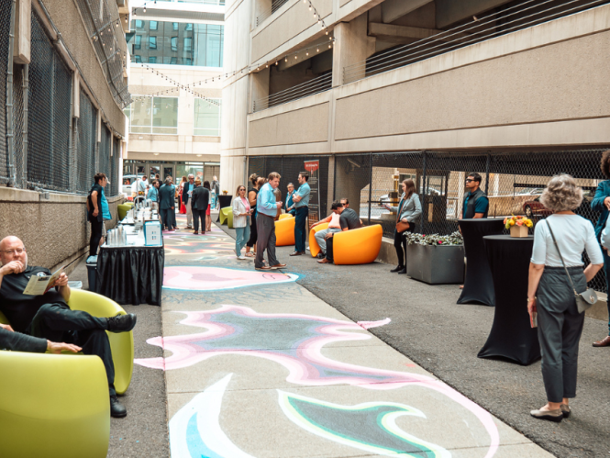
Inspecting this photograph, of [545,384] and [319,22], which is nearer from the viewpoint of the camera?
[545,384]

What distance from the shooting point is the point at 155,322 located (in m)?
7.57

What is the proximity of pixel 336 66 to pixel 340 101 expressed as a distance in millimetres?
1065

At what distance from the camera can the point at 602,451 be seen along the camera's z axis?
159 inches

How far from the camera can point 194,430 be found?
4.27 m

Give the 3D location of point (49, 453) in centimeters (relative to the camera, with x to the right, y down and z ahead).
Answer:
(-137, 120, 333)

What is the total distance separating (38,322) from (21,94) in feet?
14.4

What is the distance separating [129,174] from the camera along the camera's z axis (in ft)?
154

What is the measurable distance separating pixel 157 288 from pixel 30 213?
193cm

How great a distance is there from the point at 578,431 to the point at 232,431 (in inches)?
96.5

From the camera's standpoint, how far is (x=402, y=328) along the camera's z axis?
745 cm

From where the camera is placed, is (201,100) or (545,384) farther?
(201,100)

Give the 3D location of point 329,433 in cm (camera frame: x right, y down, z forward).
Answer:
(17, 142, 427)

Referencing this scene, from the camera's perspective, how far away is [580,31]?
9.03 metres

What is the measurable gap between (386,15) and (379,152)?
4.43 metres

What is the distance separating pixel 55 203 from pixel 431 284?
20.7 feet

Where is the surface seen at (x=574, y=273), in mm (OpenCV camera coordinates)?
(1999, 333, 4537)

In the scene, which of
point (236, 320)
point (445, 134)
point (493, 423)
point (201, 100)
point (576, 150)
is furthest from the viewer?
point (201, 100)

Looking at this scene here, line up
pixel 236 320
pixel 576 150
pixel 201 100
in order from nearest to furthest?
pixel 236 320 < pixel 576 150 < pixel 201 100

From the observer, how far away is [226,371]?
563cm

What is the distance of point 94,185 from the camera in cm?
1295

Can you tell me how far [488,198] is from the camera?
1063 cm

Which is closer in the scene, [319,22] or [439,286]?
[439,286]
